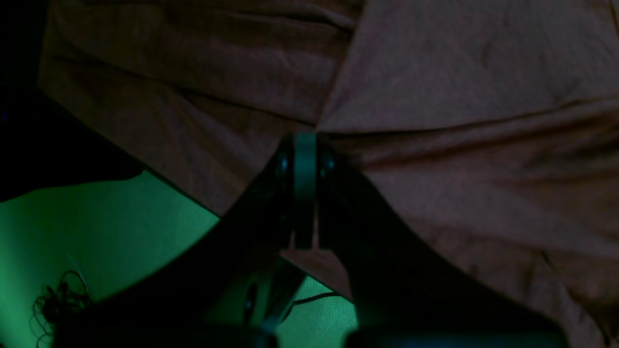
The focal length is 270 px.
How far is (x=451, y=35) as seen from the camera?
142 millimetres

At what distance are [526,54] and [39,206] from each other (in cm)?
208.5

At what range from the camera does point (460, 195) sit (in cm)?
15.4

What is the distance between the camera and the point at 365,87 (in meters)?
0.16

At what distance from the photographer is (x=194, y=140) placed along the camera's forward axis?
0.20 meters

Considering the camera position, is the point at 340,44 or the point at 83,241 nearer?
the point at 340,44

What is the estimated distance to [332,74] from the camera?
6.35 inches

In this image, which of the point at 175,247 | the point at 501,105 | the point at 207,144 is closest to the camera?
the point at 501,105

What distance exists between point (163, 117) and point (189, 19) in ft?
0.24

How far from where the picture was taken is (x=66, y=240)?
1438 mm

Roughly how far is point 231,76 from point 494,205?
0.18 metres

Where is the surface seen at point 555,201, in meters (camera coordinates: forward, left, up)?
(0.141, -0.133, -0.015)

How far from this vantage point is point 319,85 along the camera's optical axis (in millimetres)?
165

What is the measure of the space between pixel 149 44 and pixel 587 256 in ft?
0.99

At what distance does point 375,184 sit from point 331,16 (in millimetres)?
104

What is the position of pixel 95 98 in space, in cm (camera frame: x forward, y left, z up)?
(21.5, 17.5, 6.2)

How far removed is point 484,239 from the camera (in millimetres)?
154

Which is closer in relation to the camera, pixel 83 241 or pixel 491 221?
pixel 491 221

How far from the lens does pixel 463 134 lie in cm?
14.8

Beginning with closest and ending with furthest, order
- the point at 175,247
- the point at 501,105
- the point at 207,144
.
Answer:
the point at 501,105 → the point at 207,144 → the point at 175,247

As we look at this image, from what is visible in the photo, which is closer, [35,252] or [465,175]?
[465,175]

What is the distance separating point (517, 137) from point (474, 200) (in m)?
0.04

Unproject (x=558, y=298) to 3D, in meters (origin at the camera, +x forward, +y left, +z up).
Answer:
(0.148, -0.141, -0.071)
